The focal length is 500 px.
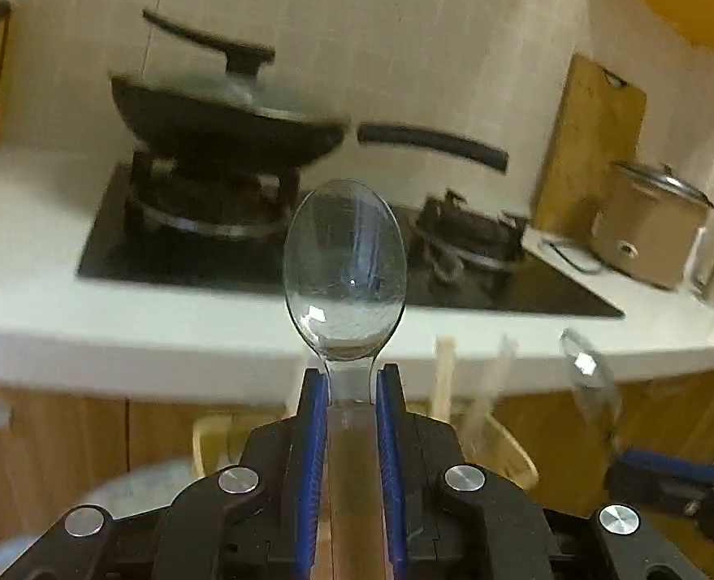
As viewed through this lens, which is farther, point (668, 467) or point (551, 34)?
point (551, 34)

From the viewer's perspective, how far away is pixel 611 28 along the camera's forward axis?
3.387 ft

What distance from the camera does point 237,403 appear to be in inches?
15.29

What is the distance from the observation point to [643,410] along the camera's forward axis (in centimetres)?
72.1

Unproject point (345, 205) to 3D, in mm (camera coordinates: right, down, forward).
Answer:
(-3, -24, 139)

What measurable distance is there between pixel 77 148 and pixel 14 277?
0.516m

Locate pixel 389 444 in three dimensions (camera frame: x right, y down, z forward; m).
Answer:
(0.006, 0.030, 0.094)

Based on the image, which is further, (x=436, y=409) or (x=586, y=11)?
(x=586, y=11)

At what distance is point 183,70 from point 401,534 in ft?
2.867

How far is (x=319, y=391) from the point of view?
110 mm

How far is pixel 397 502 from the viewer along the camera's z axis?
8.1cm

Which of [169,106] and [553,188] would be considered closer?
[169,106]

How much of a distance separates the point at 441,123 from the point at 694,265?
28.65 inches

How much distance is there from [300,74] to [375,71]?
0.496ft

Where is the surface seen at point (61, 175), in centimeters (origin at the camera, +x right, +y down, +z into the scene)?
(-42.6, -15.9, 61.5)

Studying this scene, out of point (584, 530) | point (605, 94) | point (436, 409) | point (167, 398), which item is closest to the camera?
point (584, 530)

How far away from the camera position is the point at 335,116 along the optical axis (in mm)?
549

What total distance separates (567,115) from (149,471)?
1123 millimetres

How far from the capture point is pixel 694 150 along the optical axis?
1.185 meters

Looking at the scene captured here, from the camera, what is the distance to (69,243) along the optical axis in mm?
438

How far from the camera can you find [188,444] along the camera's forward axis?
0.413m

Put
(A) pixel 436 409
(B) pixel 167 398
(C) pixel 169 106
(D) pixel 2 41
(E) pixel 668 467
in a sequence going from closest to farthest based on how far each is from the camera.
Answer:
(E) pixel 668 467 < (A) pixel 436 409 < (B) pixel 167 398 < (C) pixel 169 106 < (D) pixel 2 41

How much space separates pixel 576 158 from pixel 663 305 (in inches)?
17.85
